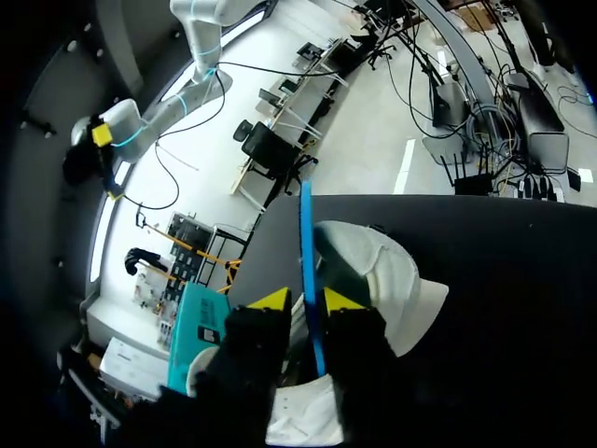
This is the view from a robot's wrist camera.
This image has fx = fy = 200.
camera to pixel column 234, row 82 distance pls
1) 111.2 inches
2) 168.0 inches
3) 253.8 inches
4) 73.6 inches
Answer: 1
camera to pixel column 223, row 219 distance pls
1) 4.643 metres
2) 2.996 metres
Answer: 2
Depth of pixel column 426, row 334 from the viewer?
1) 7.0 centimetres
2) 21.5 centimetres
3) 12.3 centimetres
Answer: 3
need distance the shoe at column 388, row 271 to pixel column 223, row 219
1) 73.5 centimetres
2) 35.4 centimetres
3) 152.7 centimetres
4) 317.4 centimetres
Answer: 4
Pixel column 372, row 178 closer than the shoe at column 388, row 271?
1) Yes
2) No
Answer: 2
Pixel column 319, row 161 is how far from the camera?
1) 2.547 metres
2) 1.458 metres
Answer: 1
